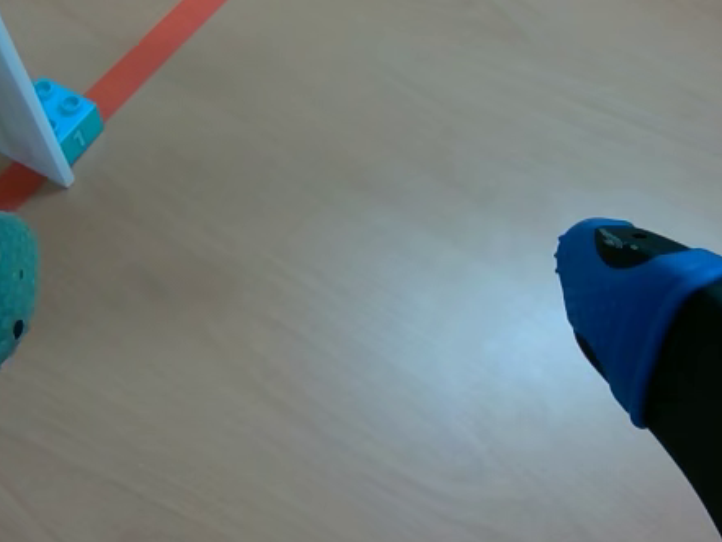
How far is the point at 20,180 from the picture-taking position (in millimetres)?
305

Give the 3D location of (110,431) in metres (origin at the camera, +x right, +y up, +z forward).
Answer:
(-0.105, -0.067, 0.271)

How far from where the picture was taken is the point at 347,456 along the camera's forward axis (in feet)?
0.922

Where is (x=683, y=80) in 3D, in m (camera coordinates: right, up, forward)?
(0.199, 0.117, 0.384)

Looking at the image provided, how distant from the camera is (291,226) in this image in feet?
1.036

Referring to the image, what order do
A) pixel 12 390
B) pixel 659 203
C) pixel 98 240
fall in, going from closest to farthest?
pixel 12 390 < pixel 98 240 < pixel 659 203

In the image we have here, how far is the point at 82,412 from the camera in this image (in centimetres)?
27.3

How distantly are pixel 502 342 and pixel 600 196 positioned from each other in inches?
4.10

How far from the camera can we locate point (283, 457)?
0.910ft

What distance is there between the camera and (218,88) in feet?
1.111

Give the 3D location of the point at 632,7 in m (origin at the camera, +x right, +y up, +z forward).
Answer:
(0.177, 0.171, 0.402)

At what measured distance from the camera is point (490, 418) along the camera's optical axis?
29.5cm

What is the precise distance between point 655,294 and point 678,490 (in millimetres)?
249

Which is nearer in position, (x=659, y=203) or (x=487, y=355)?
(x=487, y=355)

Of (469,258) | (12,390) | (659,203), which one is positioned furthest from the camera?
(659,203)

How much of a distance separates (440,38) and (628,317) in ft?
1.027

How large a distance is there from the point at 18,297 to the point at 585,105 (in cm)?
33.9

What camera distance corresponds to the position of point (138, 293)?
0.964 feet

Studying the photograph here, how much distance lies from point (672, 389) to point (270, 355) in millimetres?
220

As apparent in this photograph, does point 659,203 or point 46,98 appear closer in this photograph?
point 46,98

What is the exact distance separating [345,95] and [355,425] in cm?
17.6

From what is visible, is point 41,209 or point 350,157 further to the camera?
point 350,157

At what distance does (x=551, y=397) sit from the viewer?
302 millimetres
